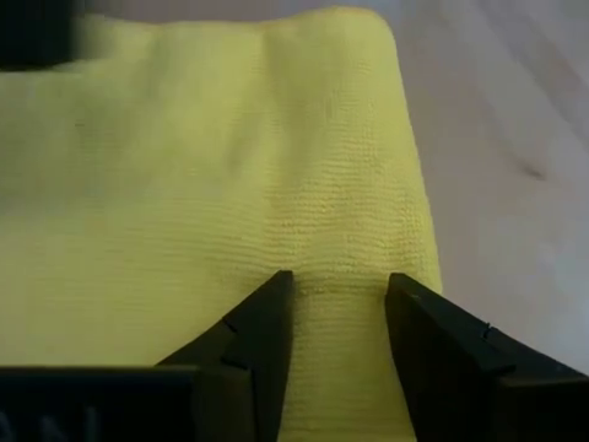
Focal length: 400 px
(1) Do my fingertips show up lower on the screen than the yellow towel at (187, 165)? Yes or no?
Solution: Yes.
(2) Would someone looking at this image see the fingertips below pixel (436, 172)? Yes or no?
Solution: Yes.
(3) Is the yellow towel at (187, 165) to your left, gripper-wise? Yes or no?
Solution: Yes.
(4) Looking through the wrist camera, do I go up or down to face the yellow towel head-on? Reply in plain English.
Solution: Shift up, then it points at the yellow towel.
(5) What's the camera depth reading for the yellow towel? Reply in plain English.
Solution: It's about 12.6 centimeters away.
